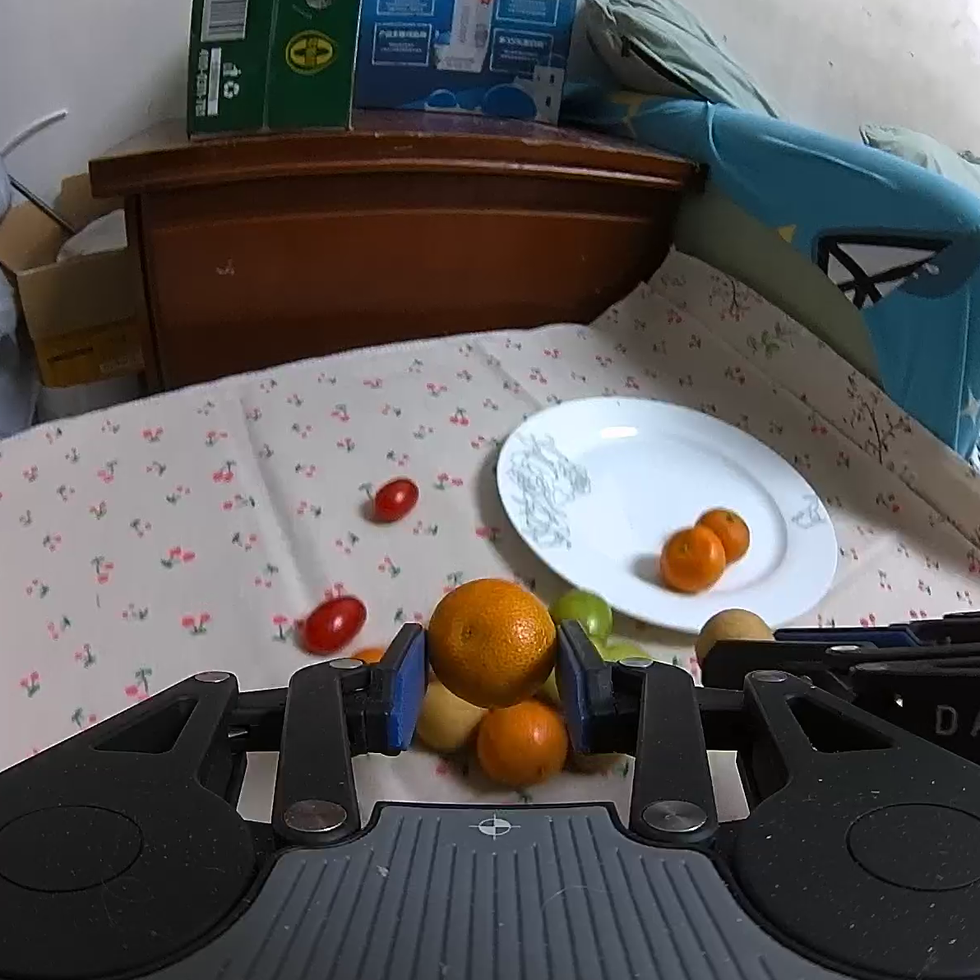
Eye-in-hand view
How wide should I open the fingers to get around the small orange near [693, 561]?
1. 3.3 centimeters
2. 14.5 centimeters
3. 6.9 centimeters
1
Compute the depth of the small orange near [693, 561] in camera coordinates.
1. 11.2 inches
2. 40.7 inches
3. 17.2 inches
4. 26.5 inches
1
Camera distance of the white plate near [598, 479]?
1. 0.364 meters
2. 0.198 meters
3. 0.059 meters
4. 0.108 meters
1
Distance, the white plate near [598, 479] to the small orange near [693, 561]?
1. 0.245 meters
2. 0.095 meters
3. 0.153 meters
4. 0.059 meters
2
